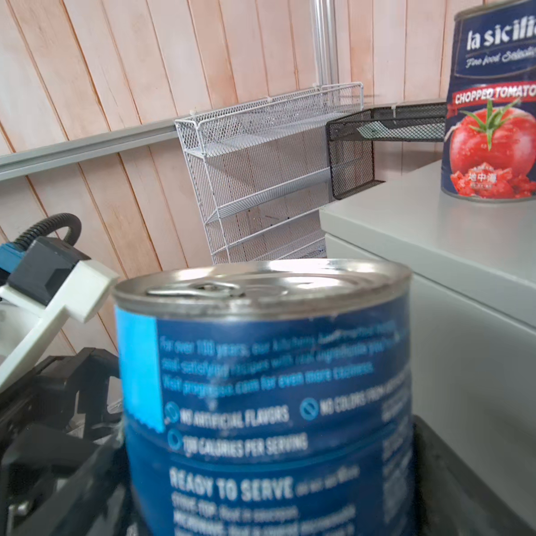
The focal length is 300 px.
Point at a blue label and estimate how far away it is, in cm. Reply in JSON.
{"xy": [237, 391], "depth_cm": 5.2}
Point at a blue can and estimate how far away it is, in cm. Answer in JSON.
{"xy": [526, 45], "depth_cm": 17.7}
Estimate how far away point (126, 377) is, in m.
0.06
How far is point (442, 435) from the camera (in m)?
0.22
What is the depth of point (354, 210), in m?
0.24
